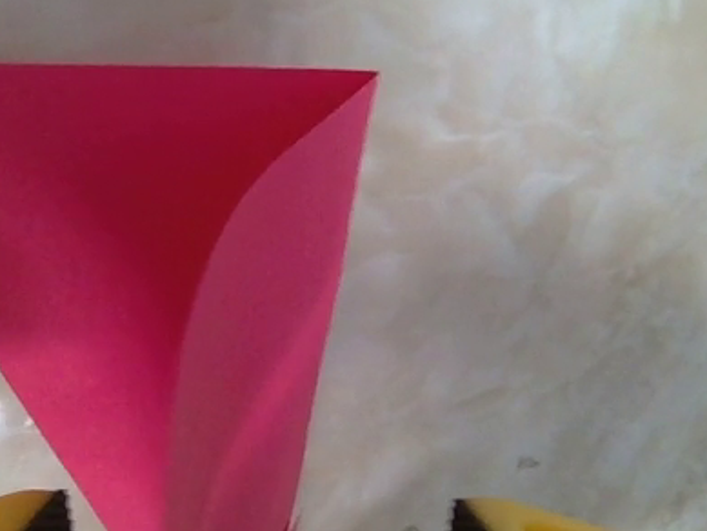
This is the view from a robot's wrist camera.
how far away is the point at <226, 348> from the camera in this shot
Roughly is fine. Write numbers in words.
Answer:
Five inches.
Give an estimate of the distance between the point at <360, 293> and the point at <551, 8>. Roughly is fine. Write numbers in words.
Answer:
Three inches.
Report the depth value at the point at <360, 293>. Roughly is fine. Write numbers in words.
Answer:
Six inches.
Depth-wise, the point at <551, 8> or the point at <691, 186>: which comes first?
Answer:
The point at <551, 8>.
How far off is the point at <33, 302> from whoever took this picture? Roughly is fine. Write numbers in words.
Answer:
Four inches.
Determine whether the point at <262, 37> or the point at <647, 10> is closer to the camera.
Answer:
The point at <262, 37>.
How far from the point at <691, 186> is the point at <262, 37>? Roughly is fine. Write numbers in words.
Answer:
Seven inches.
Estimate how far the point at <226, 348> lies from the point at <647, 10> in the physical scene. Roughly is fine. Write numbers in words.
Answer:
Six inches.
